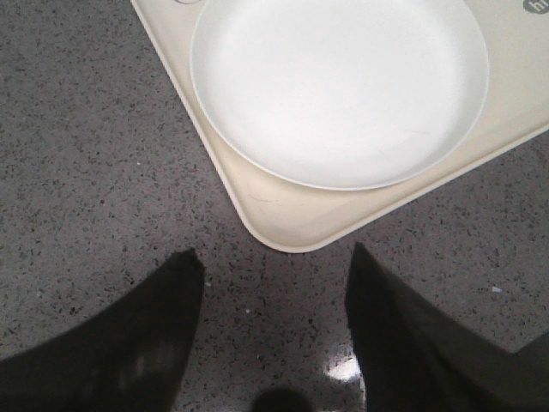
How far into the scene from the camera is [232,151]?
0.260m

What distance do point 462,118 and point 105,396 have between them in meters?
0.250

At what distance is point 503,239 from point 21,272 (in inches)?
10.68

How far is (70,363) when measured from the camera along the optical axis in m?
0.067

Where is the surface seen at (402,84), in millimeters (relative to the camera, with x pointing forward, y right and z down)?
(277, 83, -67)

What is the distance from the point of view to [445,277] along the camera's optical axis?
0.766ft

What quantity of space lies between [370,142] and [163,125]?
131mm

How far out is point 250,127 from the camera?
0.266 m

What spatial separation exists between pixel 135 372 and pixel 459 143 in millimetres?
220

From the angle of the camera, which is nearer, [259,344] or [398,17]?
[259,344]

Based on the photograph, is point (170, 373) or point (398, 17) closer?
point (170, 373)

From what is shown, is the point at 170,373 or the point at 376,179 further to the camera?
the point at 376,179

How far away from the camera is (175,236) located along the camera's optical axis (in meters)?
0.243

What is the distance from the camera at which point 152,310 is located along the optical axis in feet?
0.285

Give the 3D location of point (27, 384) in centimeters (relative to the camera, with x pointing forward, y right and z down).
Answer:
(6.1, -3.6, 2.9)

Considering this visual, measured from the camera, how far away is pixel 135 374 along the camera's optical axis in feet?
0.260

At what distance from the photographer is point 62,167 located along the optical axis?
25.9 centimetres

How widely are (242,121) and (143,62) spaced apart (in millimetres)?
83

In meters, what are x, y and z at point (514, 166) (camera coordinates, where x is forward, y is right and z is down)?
(0.258, 0.145, -0.013)

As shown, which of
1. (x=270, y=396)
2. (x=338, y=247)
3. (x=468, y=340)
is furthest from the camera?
(x=338, y=247)

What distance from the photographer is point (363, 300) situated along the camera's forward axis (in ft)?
0.356

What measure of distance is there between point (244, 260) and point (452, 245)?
0.388 feet

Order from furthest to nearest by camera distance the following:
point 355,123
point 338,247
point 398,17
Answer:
1. point 398,17
2. point 355,123
3. point 338,247
